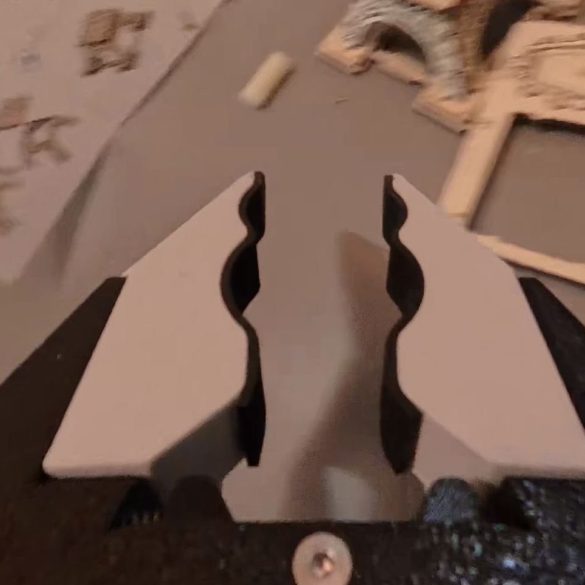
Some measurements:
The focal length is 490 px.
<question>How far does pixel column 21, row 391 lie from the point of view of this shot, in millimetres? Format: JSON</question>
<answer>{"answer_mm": 78}</answer>
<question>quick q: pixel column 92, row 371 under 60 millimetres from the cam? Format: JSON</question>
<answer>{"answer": false}</answer>
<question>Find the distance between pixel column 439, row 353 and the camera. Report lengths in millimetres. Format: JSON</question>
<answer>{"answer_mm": 79}</answer>
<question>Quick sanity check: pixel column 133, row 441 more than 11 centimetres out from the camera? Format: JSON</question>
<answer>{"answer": false}</answer>
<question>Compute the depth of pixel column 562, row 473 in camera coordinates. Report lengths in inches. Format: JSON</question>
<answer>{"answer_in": 2.5}</answer>
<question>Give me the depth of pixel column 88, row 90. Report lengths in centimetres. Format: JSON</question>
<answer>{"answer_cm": 23.9}</answer>
